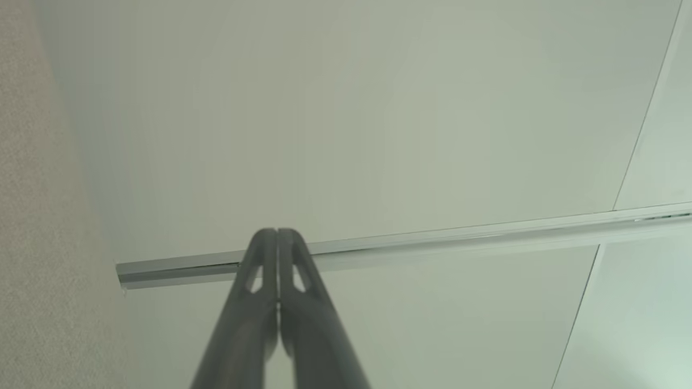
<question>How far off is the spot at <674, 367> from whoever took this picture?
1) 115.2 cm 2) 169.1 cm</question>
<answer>1</answer>
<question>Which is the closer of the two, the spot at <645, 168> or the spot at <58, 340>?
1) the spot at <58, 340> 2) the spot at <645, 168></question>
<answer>1</answer>
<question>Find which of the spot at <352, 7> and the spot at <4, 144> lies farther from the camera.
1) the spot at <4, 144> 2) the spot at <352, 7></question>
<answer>2</answer>
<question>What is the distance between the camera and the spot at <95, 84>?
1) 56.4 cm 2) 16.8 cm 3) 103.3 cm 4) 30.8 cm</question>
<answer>1</answer>
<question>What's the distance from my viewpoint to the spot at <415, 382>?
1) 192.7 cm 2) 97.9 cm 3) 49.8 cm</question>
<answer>2</answer>
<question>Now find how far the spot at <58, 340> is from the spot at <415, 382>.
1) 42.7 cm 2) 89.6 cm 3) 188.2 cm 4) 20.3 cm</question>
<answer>2</answer>
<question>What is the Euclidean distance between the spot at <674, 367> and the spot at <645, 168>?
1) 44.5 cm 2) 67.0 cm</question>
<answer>2</answer>
